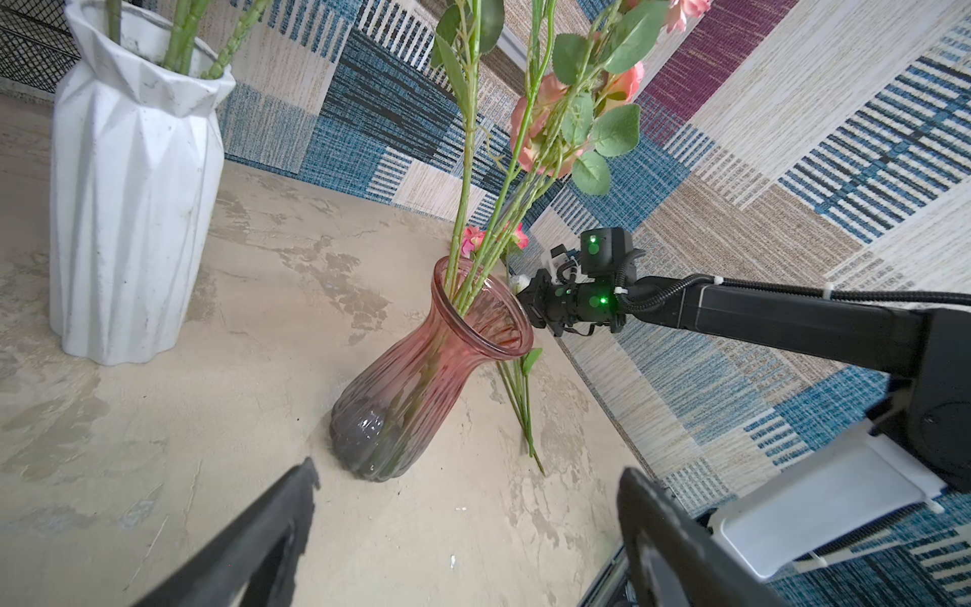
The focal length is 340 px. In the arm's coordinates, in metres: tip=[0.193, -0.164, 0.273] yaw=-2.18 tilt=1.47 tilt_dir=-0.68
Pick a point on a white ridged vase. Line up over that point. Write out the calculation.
White ridged vase: at (136, 142)
Where the gripper would land: below the picture
Gap right in the picture ≈ -0.180 m
Gap up in the picture ≈ 0.151 m
Picture right, in the arm's axes = (cos(yaw), sin(yaw)) = (cos(-2.18), sin(-2.18)) = (-0.572, -0.820)
Picture up, in the arm's axes = (-sin(yaw), cos(yaw)) = (0.820, -0.572)
Move = gap right × picture right + gap up × picture up = -0.180 × (-0.572, -0.820) + 0.151 × (0.820, -0.572) = (0.227, 0.061) m
New position = tip + move = (0.193, -0.164) + (0.227, 0.061) = (0.420, -0.103) m
Distance to move = √(0.227² + 0.061²) = 0.235 m
Lined up before moving (within 0.02 m)? 0.235 ≥ 0.02, so no
